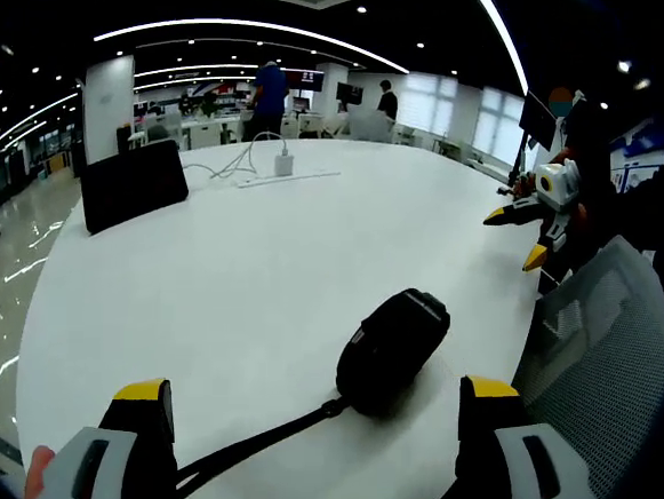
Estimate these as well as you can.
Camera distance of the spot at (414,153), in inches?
roughly 55.2 in

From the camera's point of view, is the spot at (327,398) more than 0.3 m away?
nope

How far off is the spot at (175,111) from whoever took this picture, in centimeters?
roughly 212.2 cm

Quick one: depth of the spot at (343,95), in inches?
roughly 142.3 in

